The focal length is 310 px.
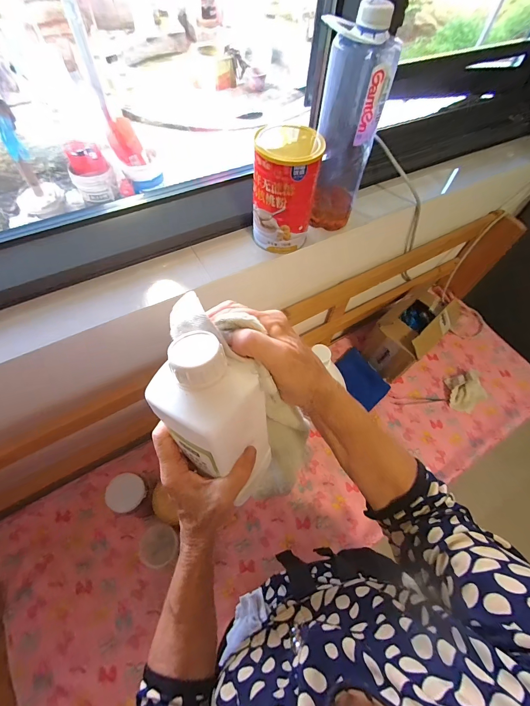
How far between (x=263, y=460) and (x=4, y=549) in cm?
72.1

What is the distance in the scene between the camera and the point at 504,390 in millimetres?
944

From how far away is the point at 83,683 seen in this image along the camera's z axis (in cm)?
59.4

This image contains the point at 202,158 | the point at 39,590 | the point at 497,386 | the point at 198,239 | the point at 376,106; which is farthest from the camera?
the point at 202,158

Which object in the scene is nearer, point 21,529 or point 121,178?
point 21,529

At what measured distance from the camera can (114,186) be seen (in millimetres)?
2267

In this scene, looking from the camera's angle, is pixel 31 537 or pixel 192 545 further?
pixel 31 537

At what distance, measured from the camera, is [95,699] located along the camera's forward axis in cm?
58.2

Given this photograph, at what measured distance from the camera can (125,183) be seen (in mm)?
2268

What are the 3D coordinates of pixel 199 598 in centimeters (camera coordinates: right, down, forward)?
(-6.4, 24.1, 30.1)

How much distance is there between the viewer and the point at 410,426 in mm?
873

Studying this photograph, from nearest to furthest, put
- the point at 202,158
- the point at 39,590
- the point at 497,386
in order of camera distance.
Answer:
the point at 39,590 → the point at 497,386 → the point at 202,158

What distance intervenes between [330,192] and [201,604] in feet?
2.011

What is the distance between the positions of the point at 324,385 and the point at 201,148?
8.307 feet

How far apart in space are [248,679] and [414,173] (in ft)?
4.095

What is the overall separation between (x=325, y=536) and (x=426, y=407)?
464 mm

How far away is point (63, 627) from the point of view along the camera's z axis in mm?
631

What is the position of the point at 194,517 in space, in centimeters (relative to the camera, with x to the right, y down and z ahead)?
(-6.7, 15.6, 29.1)

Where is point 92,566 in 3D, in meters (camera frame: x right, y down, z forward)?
(-0.381, 0.472, 0.678)

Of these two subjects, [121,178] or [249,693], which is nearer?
[249,693]

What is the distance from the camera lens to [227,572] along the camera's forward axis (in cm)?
69.5

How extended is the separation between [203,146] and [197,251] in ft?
6.603

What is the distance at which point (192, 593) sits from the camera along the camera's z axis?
0.294 metres
